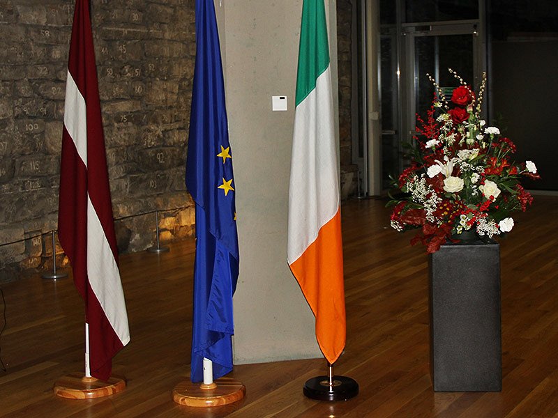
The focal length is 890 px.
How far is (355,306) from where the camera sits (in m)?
6.42

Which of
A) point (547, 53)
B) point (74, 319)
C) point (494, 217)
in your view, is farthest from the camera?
point (547, 53)

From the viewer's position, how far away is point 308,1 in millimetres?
4320

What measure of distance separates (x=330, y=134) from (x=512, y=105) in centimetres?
969

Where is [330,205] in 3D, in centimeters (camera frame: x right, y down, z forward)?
(25, -2, 438)

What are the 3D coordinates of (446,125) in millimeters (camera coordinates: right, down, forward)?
(838, -418, 4453)

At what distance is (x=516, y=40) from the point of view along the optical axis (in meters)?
13.3

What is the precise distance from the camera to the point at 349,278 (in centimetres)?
746

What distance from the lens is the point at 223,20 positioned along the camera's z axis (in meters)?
4.84

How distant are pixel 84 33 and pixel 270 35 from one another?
40.6 inches

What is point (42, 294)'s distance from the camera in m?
7.01

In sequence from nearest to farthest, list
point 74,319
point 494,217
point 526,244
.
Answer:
point 494,217, point 74,319, point 526,244

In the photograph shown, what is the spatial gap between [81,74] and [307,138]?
46.7 inches

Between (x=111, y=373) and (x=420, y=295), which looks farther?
(x=420, y=295)

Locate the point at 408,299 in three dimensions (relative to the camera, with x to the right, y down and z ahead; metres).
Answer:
(0.96, 0.68, 6.62)

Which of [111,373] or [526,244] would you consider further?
[526,244]

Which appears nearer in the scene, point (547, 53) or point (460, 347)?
point (460, 347)

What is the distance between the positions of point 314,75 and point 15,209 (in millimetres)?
4121

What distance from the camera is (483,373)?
4.46 metres

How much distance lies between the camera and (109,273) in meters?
4.59

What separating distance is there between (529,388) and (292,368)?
129 centimetres

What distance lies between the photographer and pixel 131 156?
29.4 feet

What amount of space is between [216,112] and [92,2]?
455 cm
